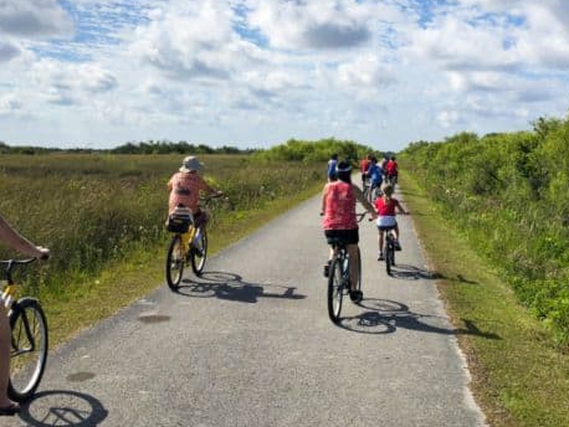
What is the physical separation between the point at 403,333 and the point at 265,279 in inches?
144

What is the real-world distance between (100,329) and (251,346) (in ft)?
6.78

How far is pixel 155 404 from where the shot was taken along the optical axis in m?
5.57

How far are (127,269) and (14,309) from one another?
6.03 metres

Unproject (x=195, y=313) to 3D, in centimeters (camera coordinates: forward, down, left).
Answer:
(863, 140, 124)

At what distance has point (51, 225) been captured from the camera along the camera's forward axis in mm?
12410

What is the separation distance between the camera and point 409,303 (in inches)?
369

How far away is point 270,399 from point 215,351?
4.85 feet

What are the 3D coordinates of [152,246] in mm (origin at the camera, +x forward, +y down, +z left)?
(14073, 738, 3038)

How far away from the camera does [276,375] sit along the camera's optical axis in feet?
20.6

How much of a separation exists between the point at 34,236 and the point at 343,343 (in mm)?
7035

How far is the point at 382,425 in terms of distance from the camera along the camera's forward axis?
203 inches

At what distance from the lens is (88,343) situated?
7.32 metres

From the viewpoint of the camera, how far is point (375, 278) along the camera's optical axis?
1127 centimetres

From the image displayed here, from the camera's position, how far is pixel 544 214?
51.8ft

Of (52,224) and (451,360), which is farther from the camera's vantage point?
(52,224)

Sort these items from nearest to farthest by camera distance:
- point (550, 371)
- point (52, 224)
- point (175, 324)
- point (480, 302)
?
point (550, 371) → point (175, 324) → point (480, 302) → point (52, 224)

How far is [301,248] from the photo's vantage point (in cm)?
1434

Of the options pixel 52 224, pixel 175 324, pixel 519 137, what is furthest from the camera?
pixel 519 137

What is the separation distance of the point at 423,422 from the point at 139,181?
25511 millimetres

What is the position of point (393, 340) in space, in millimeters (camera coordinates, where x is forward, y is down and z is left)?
(7514, 1607, -1387)

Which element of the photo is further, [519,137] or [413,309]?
[519,137]
